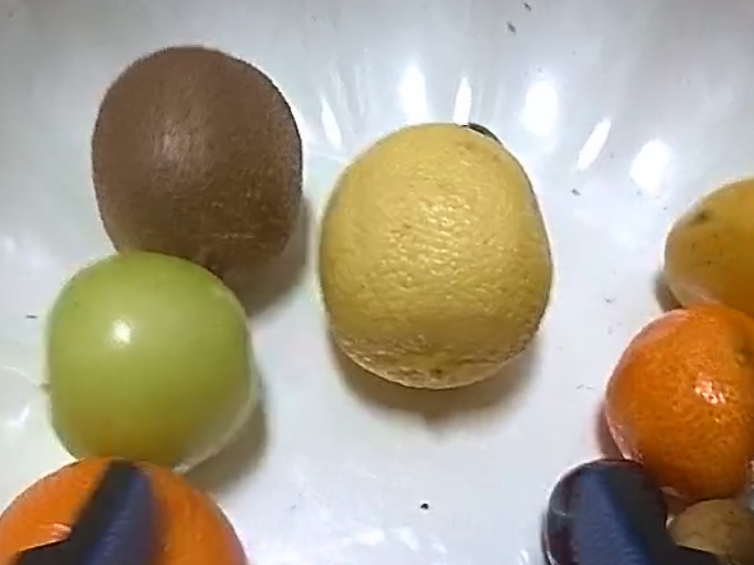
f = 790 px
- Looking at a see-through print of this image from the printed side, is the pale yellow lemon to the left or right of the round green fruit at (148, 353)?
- right
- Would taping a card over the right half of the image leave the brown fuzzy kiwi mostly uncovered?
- yes
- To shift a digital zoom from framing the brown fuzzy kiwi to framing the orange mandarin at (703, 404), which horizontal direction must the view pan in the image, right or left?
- right
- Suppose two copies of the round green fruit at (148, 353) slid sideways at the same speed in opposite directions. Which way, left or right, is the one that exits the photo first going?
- left
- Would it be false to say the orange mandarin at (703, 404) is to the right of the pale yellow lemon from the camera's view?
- no
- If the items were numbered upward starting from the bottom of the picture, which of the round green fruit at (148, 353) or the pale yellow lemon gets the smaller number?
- the round green fruit
